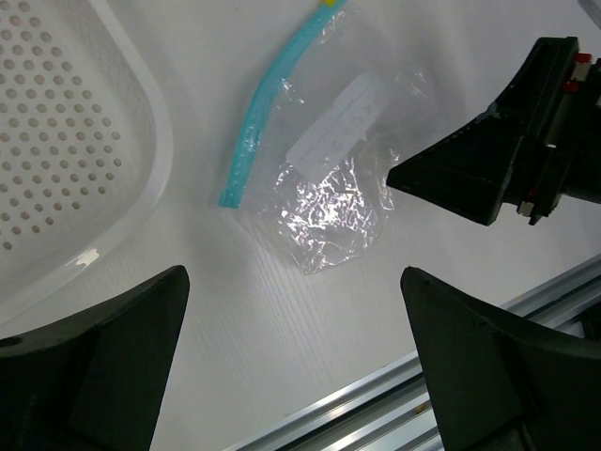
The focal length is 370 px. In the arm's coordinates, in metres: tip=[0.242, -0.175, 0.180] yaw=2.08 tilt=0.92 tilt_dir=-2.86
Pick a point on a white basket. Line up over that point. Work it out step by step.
White basket: pixel (86, 146)
Spot straight below the gripper: (242, 254)
Offset right in the image ≈ -0.120 m
Offset up in the image ≈ 0.083 m
Image right, in the arm's axes = (cos(yaw), sin(yaw)) = (cos(2.08), sin(2.08)) = (-0.487, 0.873)
Image up, in the arm's axes = (-sin(yaw), cos(yaw)) = (-0.873, -0.487)
Move = offset right × image right + offset up × image up = -0.120 × (-0.487, 0.873) + 0.083 × (-0.873, -0.487) = (-0.014, -0.145) m
New position = tip + move = (0.242, -0.175) + (-0.014, -0.145) = (0.228, -0.320) m
Length of the move = √((-0.014)² + (-0.145)²) = 0.146 m
Lined up before the move (within 0.02 m)? 0.146 ≥ 0.02, so no
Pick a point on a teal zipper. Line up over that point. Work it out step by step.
Teal zipper: pixel (257, 115)
Spot straight below the gripper: (242, 254)
Offset right in the image ≈ 0.010 m
Offset up in the image ≈ 0.119 m
Image right, in the arm's axes = (cos(yaw), sin(yaw)) = (cos(2.08), sin(2.08)) = (-0.487, 0.873)
Image up, in the arm's axes = (-sin(yaw), cos(yaw)) = (-0.873, -0.487)
Move = offset right × image right + offset up × image up = 0.010 × (-0.487, 0.873) + 0.119 × (-0.873, -0.487) = (-0.109, -0.049) m
New position = tip + move = (0.242, -0.175) + (-0.109, -0.049) = (0.133, -0.224) m
Length of the move = √((-0.109)² + (-0.049)²) = 0.120 m
Lined up before the move (within 0.02 m)? 0.120 ≥ 0.02, so no
